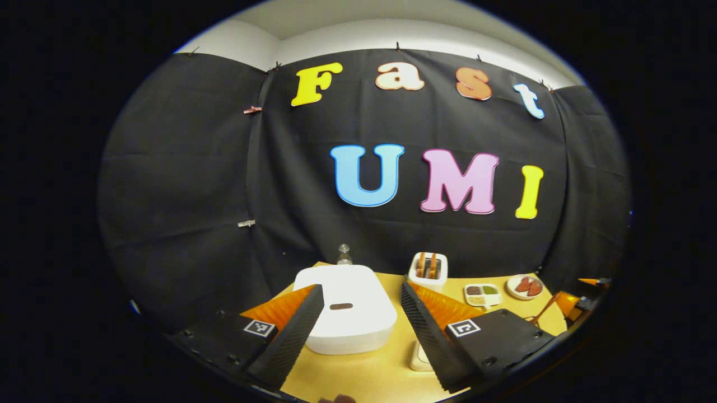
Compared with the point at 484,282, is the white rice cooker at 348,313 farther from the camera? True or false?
false

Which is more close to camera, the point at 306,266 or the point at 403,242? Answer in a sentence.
Comparing the point at 306,266 and the point at 403,242, the smaller distance from the camera belongs to the point at 403,242.

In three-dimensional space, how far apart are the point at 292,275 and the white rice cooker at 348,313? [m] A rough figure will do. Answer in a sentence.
distance from the point at 292,275 to the white rice cooker at 348,313 is roughly 0.74 m

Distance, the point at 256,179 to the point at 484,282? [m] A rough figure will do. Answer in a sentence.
The 3D distance between the point at 256,179 and the point at 484,282 comes to 1.26 m.

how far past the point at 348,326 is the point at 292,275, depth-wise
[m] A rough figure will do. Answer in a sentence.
Relative to the camera, the point at 292,275 is deeper than the point at 348,326 by 0.65 m.

